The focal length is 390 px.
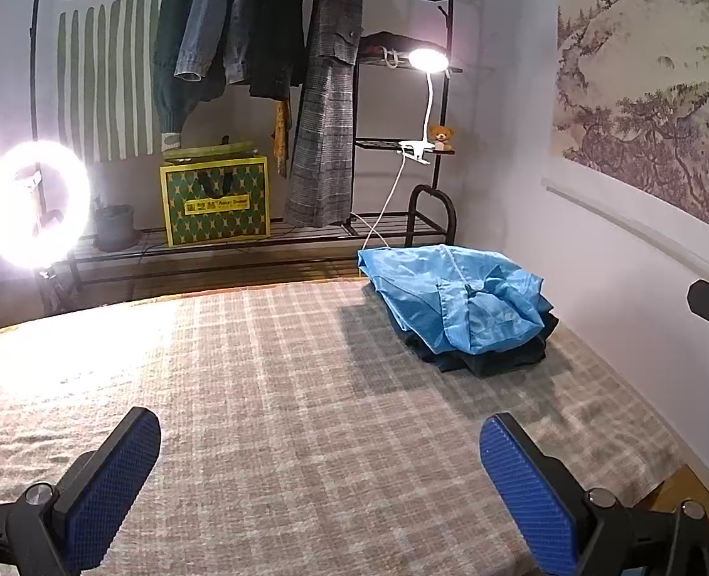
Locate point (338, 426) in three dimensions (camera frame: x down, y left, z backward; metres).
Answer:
(0.179, 0.019, -0.480)

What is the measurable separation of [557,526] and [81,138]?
53.69 inches

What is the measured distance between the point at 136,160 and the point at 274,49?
23.46 inches

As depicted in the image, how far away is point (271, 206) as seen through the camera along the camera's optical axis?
124.5cm

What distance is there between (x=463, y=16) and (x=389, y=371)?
73.46 inches

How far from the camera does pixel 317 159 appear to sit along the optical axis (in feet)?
3.392

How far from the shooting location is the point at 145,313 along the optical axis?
0.666m

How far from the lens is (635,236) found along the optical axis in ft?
3.206

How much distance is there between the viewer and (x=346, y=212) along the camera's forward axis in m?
1.266

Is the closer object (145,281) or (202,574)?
(202,574)

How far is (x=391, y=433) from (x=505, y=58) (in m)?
1.707

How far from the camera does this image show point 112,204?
3.759 ft

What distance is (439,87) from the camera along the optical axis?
136.5cm

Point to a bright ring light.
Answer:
[34,204]

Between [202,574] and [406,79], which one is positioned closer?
[202,574]

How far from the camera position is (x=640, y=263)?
96.4 cm

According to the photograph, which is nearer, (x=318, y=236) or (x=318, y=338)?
(x=318, y=338)

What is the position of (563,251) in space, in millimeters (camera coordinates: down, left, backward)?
(-143, -794, -1312)
